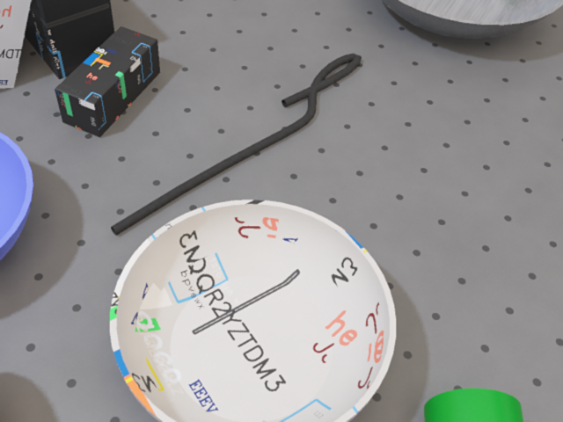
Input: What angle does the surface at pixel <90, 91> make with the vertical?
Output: 90°
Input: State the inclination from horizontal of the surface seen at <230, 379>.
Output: 0°
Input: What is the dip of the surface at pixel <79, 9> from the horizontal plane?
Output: 90°
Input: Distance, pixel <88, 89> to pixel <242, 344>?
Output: 18.2 cm
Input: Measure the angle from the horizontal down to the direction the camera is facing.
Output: 51°
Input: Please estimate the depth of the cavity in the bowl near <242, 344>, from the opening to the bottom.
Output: 3.3 cm
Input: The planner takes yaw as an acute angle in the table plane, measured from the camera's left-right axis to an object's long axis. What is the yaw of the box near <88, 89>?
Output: 65°
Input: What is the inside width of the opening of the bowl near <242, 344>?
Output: 12.4 cm
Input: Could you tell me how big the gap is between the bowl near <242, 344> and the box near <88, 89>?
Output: 10.5 cm
